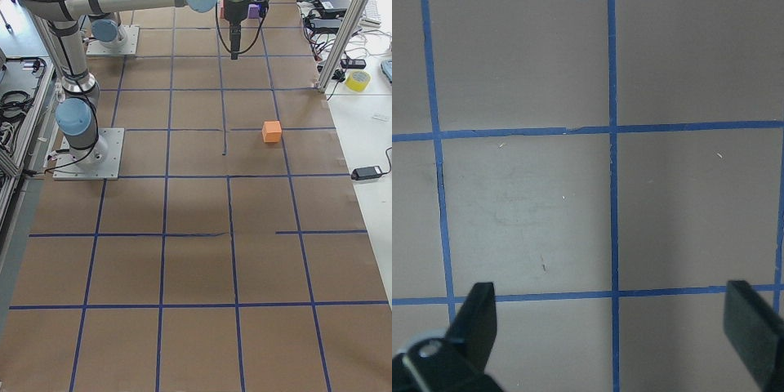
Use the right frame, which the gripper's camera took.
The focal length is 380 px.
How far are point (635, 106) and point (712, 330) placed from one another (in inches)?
13.94

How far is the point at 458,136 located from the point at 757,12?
43.1cm

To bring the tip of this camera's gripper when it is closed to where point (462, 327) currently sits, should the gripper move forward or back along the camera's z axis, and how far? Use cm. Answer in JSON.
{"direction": "back", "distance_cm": 4.9}

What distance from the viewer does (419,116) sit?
20.12 inches

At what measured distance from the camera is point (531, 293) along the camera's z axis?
56.2 cm

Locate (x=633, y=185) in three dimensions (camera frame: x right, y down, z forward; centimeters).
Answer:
(6.4, -1.4, 53.9)

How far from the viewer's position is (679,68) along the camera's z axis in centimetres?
51.3

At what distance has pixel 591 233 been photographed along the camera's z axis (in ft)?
1.801

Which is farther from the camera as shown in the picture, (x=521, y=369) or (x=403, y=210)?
(x=521, y=369)

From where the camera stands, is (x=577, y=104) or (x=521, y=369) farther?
(x=521, y=369)

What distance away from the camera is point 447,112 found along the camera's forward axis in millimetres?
512

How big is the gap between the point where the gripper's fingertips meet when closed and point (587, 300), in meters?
0.424

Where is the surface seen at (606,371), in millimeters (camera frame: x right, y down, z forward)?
(28, 271, 588)

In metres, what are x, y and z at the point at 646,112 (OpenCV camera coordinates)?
(0.080, -0.114, 0.522)

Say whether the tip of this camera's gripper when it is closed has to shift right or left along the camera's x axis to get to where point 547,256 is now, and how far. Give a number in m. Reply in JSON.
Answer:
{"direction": "left", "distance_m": 0.068}

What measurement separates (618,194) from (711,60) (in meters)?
0.219

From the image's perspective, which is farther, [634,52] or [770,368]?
[634,52]

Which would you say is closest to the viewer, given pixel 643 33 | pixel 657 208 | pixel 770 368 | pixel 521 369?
pixel 770 368

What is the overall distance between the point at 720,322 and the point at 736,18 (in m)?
0.433

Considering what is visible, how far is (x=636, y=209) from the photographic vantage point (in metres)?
0.545

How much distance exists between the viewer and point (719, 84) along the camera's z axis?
1.701 feet

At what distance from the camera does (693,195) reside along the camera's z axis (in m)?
0.544

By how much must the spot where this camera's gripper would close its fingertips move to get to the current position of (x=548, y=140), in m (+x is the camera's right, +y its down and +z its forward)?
(-0.064, -0.114, 0.364)

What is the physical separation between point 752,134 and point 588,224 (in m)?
0.261

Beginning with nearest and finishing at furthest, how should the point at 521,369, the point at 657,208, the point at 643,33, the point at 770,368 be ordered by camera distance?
the point at 770,368 → the point at 643,33 → the point at 657,208 → the point at 521,369

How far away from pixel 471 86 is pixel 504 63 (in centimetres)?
5.3

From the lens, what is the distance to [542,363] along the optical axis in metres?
0.581
